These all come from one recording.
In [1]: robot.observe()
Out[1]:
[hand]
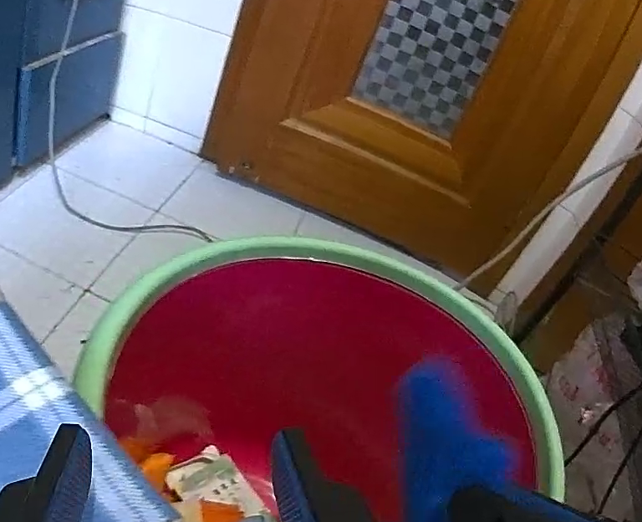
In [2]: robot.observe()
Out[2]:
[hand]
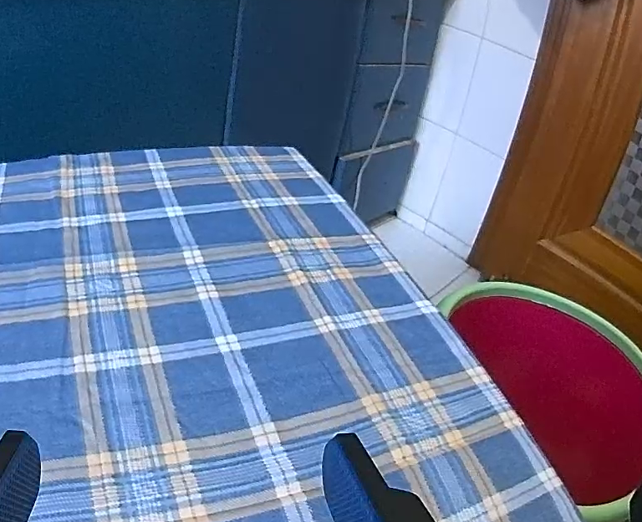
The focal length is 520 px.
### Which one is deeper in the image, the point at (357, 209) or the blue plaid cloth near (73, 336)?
point at (357, 209)

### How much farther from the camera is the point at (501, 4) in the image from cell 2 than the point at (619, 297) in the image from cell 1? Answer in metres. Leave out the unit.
0.700

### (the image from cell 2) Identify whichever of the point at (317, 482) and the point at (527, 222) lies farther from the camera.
point at (527, 222)

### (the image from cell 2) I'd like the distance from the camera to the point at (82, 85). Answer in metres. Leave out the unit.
0.644

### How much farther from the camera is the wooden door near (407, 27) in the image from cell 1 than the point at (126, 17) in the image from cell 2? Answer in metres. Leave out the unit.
0.388

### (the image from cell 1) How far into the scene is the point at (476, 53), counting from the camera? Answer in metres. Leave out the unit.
1.046

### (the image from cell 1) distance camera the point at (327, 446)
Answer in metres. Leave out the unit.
0.404

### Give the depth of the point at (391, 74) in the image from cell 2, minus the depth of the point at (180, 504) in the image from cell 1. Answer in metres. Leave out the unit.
0.890

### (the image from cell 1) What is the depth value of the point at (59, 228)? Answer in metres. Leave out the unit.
0.959

